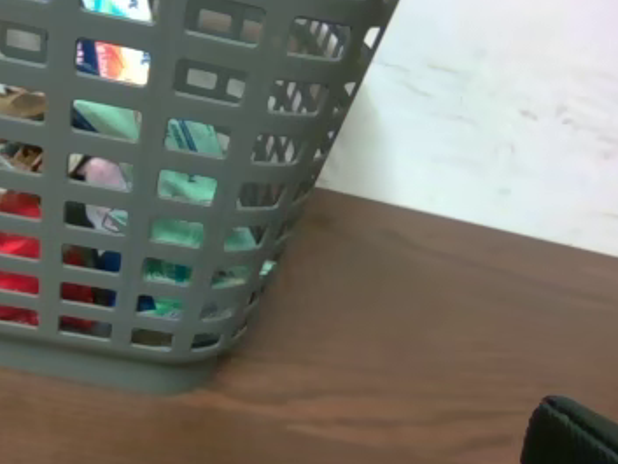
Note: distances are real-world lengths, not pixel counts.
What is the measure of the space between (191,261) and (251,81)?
0.09 metres

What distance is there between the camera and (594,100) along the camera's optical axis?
0.61 metres

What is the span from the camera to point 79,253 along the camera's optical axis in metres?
0.26

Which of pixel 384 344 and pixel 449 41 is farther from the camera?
pixel 449 41

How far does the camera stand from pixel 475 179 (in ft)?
2.14

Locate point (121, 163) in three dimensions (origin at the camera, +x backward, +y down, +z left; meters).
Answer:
(-0.235, -0.029, 0.080)

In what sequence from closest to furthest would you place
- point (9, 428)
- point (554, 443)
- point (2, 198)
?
1. point (554, 443)
2. point (2, 198)
3. point (9, 428)

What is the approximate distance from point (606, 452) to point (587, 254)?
26.16 inches

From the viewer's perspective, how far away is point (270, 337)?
39.3cm

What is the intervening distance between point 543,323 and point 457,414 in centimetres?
17.9

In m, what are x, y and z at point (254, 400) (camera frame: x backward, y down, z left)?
(-0.338, 0.101, 0.033)

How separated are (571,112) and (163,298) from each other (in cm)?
51.0

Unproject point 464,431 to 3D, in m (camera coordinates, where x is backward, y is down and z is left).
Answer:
(-0.372, 0.126, -0.096)

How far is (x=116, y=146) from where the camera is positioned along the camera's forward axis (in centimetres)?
21.4

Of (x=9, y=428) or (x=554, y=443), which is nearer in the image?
(x=554, y=443)

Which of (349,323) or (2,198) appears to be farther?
(349,323)

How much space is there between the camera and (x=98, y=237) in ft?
0.78

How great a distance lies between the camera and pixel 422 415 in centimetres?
37.2

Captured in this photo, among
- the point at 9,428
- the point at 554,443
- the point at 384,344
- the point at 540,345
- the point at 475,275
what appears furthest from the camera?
the point at 475,275

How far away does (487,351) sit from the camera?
1.507 feet

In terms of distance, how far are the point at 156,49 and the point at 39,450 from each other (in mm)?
201

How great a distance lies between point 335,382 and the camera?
374 millimetres

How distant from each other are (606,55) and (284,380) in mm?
461
